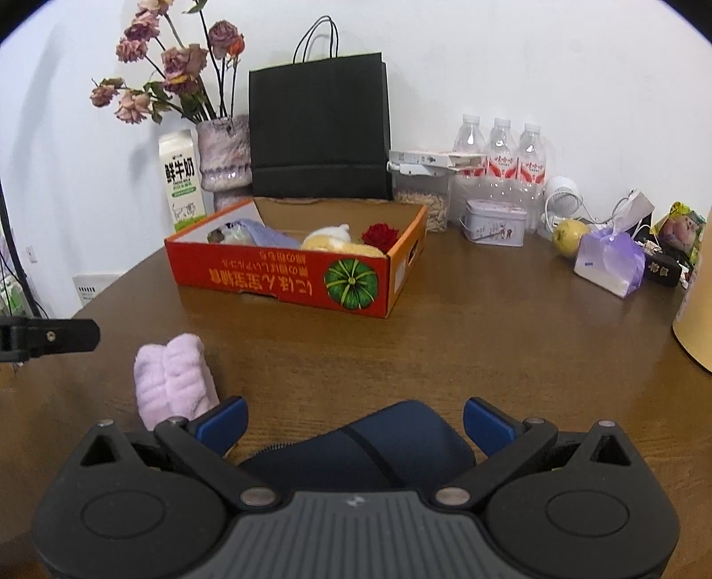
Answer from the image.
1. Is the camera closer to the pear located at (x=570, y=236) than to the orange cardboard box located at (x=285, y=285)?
no
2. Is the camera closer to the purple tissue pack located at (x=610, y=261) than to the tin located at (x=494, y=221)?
yes
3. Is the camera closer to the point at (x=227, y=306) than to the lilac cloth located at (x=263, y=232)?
yes
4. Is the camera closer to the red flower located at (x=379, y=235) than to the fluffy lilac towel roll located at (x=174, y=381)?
no
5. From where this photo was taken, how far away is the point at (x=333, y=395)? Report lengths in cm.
25.8 cm
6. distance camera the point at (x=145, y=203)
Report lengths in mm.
739 mm
